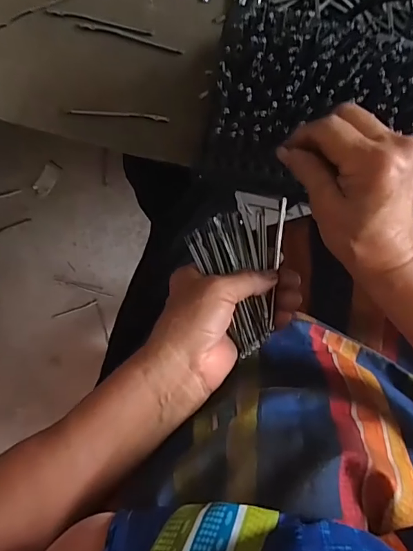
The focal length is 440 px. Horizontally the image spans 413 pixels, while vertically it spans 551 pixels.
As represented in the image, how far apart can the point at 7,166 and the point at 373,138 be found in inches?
33.99

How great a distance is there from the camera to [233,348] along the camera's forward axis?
13.08 inches

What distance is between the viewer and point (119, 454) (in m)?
0.292

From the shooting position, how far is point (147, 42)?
443 millimetres

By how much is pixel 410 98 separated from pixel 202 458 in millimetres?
302

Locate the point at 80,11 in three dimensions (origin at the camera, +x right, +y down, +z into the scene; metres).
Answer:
(-0.126, -0.263, 0.434)

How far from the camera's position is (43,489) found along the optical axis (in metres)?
0.273

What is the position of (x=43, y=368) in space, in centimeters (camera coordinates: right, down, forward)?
(-35.7, 20.4, 95.7)

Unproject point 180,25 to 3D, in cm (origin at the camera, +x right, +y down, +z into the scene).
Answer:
(-2.6, -25.3, 44.2)

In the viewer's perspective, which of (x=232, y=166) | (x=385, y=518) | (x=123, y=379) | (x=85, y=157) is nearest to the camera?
(x=385, y=518)

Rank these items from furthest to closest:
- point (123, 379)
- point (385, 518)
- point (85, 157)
point (85, 157)
point (123, 379)
point (385, 518)

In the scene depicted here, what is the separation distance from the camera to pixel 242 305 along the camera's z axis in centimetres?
34.4

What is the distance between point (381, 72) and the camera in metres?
0.328

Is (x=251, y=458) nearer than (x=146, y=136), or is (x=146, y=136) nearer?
(x=251, y=458)

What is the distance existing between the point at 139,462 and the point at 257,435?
85 mm

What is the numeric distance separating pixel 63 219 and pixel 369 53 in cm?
74.8

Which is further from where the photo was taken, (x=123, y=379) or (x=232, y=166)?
(x=232, y=166)

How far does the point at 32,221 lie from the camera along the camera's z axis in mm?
940

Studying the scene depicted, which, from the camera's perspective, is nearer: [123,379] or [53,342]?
[123,379]

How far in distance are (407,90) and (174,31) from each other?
24.1cm

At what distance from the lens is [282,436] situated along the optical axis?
27.4 cm

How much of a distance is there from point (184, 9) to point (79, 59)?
119mm

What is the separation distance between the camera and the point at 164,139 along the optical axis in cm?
44.9
